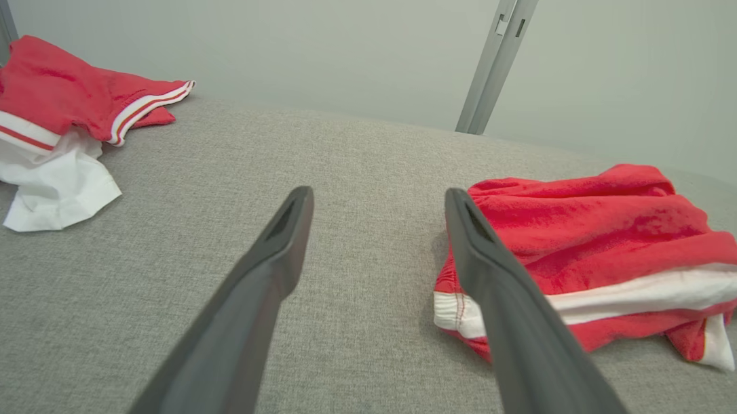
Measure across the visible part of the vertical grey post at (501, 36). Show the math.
Physical span ≈ 7.2 cm
Edges: (488, 32), (520, 43)
Span in pixels = sqrt((520 - 488)^2 + (43 - 32)^2) = 34 px
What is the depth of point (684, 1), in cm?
62.2
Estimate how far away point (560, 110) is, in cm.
75.5
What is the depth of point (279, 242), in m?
0.081
